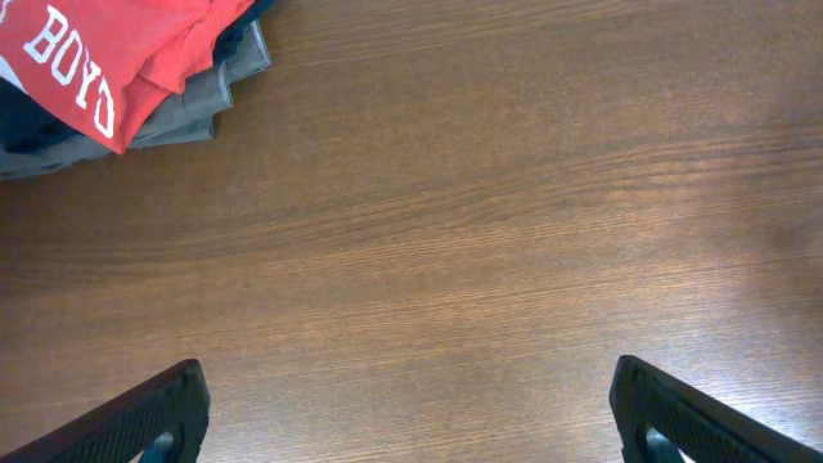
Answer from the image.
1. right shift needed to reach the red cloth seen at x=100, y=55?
No.
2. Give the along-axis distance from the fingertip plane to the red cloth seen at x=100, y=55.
The red cloth seen at x=100, y=55: 10.8 in.
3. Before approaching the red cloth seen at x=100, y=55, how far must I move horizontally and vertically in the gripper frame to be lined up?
Go 9.4 in to the left and 2.1 in up.
